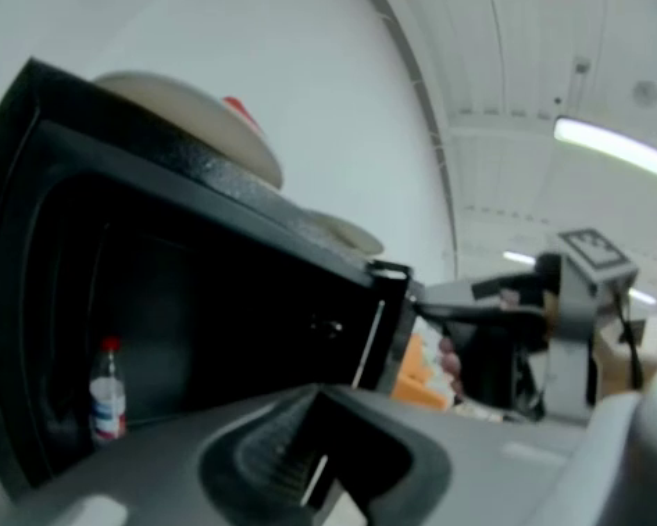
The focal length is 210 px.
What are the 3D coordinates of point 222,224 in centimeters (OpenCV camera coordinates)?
(-5.5, -2.1, 10.3)

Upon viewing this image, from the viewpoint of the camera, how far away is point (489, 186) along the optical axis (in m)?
2.163

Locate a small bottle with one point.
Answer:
[107, 394]

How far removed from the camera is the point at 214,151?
92 millimetres

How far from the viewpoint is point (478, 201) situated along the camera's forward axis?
8.145ft

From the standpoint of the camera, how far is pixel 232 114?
0.078 meters

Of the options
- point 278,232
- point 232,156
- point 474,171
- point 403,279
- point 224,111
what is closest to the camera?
point 224,111

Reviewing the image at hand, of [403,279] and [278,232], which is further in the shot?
[403,279]

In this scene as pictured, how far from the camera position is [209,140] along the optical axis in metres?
0.087

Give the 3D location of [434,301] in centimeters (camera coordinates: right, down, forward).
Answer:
(9.3, 3.3, 17.3)

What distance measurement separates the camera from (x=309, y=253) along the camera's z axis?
0.533ft

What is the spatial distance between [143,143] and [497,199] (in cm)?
322.6

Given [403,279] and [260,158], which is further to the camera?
[403,279]

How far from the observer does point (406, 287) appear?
27.9 cm

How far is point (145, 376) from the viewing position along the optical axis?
28.5 cm

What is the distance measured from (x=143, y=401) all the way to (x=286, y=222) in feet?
1.559

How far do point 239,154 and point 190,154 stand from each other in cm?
2.6

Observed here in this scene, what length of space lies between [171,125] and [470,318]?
0.214 meters
